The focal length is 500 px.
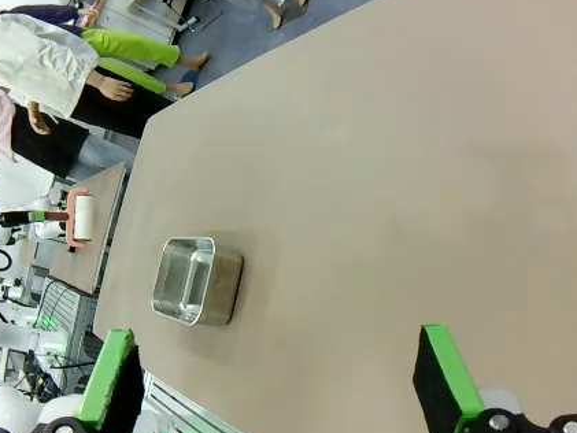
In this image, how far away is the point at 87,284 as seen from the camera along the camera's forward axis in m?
2.05

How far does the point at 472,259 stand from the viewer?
413mm

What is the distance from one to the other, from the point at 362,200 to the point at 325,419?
242 millimetres

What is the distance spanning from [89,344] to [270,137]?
1697 millimetres

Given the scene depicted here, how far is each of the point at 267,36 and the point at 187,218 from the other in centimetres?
231.0

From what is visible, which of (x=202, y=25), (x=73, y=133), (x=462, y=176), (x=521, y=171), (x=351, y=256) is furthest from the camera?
(x=202, y=25)

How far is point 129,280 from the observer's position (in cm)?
105.8

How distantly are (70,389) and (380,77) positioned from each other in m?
1.93

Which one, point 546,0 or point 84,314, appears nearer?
point 546,0

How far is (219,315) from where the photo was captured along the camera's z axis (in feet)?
2.21

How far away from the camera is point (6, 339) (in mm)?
1818

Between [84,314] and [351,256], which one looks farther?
[84,314]

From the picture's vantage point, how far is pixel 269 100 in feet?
2.58

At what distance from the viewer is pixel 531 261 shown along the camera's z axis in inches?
14.42

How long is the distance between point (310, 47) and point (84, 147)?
110.23 inches

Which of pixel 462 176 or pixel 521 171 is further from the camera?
pixel 462 176

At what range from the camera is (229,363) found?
2.169ft

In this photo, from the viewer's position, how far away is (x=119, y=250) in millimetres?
1172

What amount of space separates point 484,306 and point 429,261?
0.08m

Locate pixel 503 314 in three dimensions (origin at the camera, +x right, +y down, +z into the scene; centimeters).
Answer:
(17.5, 8.0, 37.3)

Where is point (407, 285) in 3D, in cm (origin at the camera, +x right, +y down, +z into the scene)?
(11.4, 6.6, 46.3)

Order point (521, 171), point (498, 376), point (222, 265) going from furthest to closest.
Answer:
point (222, 265)
point (521, 171)
point (498, 376)

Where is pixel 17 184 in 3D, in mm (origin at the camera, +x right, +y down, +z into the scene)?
(-2324, -270, 3813)
